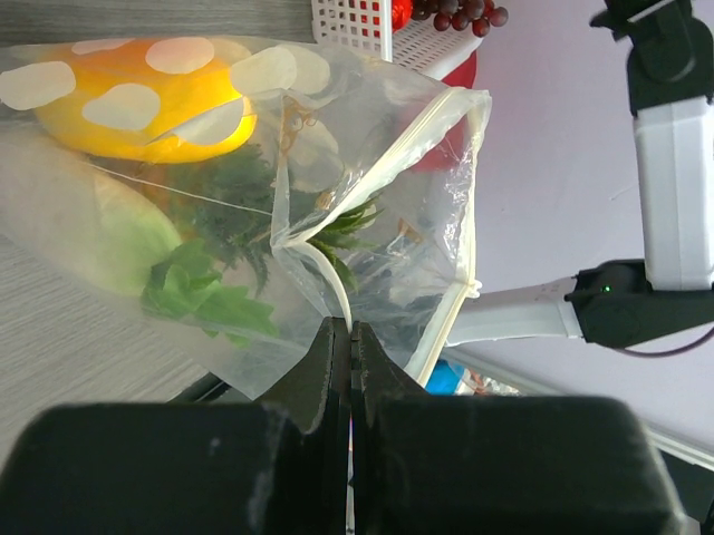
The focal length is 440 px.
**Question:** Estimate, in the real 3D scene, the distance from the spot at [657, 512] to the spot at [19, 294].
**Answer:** 0.334 metres

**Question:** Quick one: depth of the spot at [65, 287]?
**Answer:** 0.294 metres

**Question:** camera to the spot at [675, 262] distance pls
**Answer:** 0.414 metres

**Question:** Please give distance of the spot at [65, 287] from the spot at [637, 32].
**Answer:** 0.471 metres

